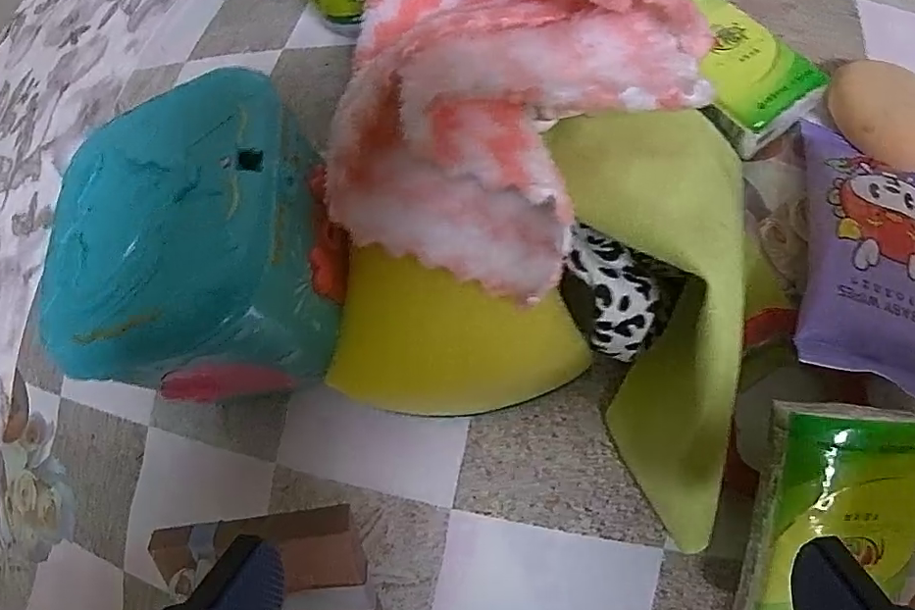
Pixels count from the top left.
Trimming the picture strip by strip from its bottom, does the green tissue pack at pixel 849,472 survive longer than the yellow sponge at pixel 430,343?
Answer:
No
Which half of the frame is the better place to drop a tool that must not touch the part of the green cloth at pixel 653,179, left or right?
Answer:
Left
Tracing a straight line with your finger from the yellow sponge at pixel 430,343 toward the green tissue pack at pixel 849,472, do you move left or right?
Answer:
Right
